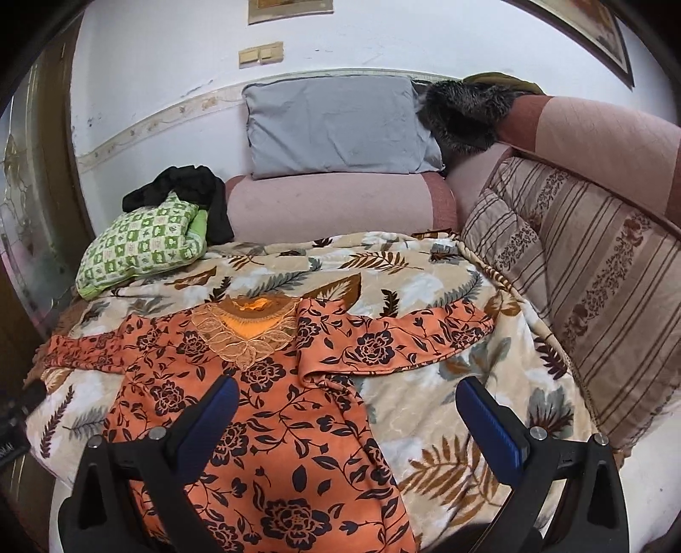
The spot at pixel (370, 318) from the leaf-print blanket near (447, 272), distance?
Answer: 26.9 cm.
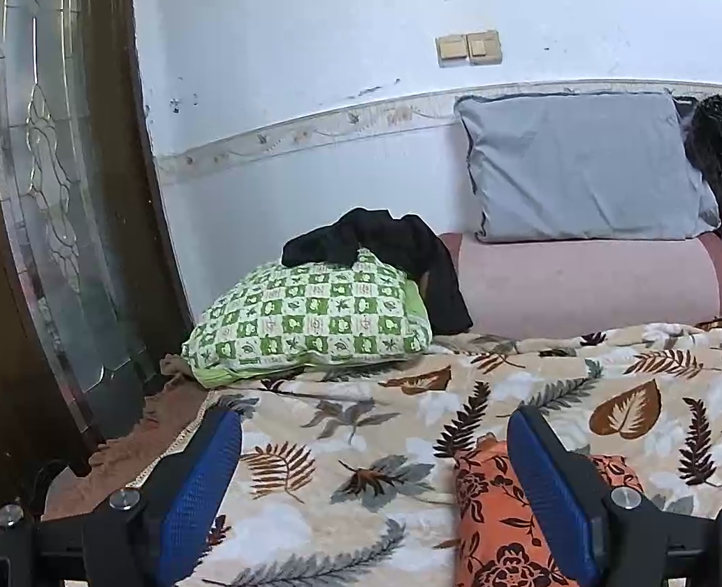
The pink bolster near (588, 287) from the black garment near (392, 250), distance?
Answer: 45.4 cm.
